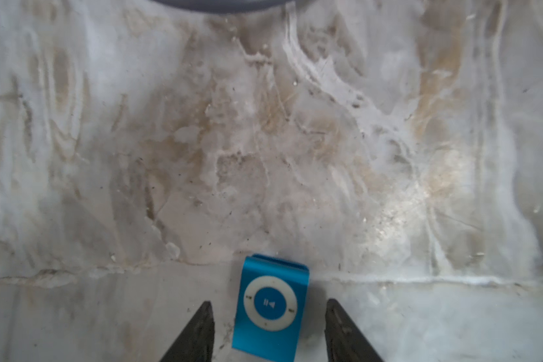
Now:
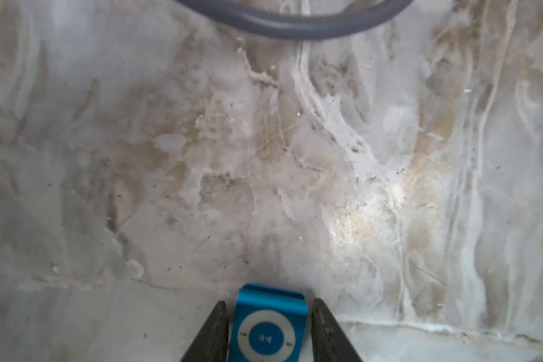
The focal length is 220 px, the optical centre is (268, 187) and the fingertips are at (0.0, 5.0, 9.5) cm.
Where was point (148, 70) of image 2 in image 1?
[162, 76]
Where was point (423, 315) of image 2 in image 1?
[461, 267]
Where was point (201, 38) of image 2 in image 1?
[200, 38]
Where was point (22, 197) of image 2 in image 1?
[84, 201]
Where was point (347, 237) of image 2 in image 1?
[362, 194]
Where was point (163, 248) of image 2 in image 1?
[193, 229]
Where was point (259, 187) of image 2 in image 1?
[268, 159]
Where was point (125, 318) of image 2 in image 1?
[170, 295]
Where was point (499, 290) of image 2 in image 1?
out of view
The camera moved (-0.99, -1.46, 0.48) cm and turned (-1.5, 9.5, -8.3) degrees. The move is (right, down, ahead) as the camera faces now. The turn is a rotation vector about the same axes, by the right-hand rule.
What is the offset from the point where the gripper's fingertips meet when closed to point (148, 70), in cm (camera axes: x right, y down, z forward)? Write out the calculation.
Match in image 1: (162, 76)
Lens distortion: small
With the camera's turn undone = (162, 76) rotated by (1.5, -9.5, 8.3) degrees = (131, 39)
Parallax in y = 39 - 70 = -31 px
Pixels from centre = 39 - 187 = -148 px
Depth = (focal length · move down - pixels from centre · move ahead) / parallax = (220 · (-1.46) - (-148) · 0.48) / (-31) = (-321.2 - (-71.04)) / (-31) = -250.16 / (-31) = 8.1 cm
Right of the camera ≈ -4.4 cm
Down from the camera ≈ -4.0 cm
From the fingertips = (right, down, depth) - fingertips = (-4.4, -4.0, 8.1) - (0.0, 5.0, 9.5) = (-4.4, -9.0, -1.4) cm
Between the fingers? no
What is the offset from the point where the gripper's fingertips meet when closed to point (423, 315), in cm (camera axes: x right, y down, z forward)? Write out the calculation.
Match in image 1: (461, 267)
Lens distortion: small, but non-square pixels can throw off triangulation
Depth by eye ≈ 9.4 cm
Right of the camera ≈ 6.7 cm
Down from the camera ≈ 5.1 cm
From the fingertips = (right, down, depth) - fingertips = (6.7, 5.1, 9.4) - (0.0, 5.0, 9.5) = (6.7, 0.1, -0.1) cm
Between the fingers? no
